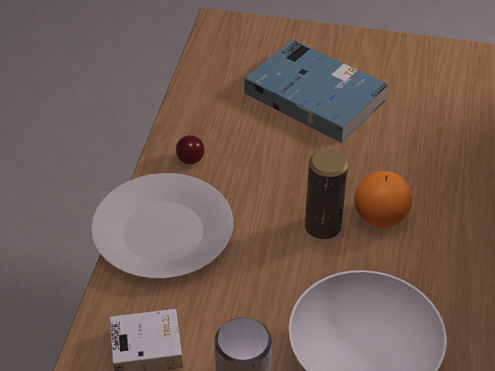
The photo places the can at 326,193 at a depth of 1.29 meters.
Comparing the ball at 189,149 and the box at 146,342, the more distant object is the ball.
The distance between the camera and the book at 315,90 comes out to 1.55 meters.
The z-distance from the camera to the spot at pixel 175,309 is 1.24 meters.
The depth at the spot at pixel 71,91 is 2.53 meters.
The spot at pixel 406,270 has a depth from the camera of 1.33 meters.
